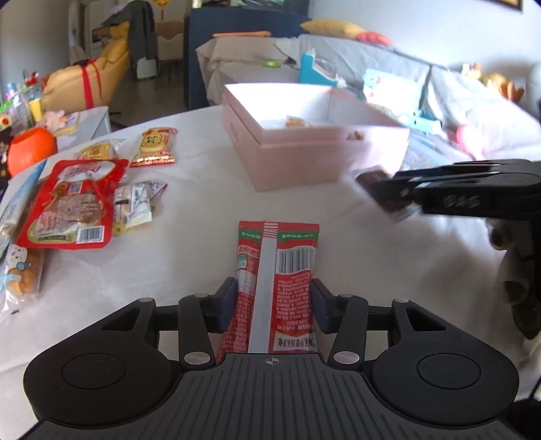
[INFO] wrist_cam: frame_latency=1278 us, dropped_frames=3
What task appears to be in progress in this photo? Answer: The robot appears to be handling packaged items on a table, possibly to sort them or place them in a box.
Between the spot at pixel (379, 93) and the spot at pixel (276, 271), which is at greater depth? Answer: spot at pixel (379, 93)
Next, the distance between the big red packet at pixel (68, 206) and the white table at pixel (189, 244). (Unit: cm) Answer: 11.9
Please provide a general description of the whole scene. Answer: A pale tabletop holds several colourful packets, mostly grouped on the left, and an open pink box with a white interior towards the back. A black gripper is in the foreground by a red packet with a barcode, and another dark gripper reaches in from the right near a small dark packet. The background contains further furniture and assorted colourful objects.
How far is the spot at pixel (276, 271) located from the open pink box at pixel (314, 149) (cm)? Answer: 13.8
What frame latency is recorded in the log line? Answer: The recorded frame latency is 1278 us.
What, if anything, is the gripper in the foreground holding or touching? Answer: A red packet with a barcode
